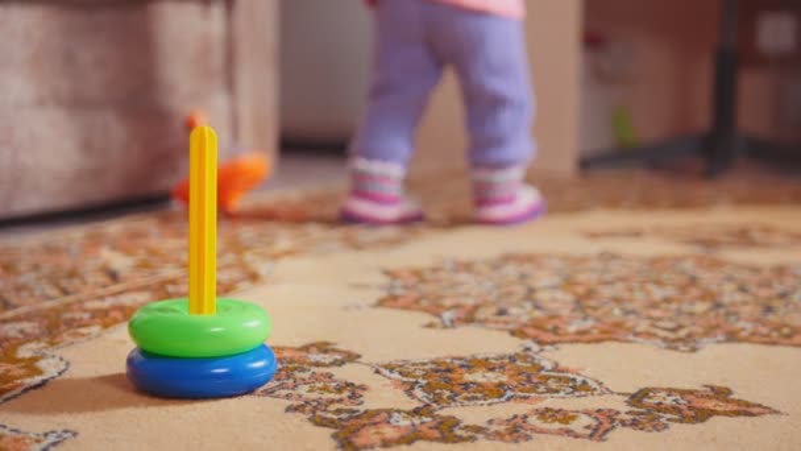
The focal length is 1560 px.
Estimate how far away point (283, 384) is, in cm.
124.5
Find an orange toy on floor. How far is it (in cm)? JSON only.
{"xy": [229, 174], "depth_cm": 200.9}
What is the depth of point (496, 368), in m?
1.296
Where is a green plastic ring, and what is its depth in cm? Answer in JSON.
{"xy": [199, 329], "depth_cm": 118.8}
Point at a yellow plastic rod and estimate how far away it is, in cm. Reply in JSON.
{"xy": [203, 222], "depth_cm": 119.8}
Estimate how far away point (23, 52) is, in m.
1.832
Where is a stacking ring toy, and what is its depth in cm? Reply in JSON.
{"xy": [202, 373], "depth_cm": 119.6}
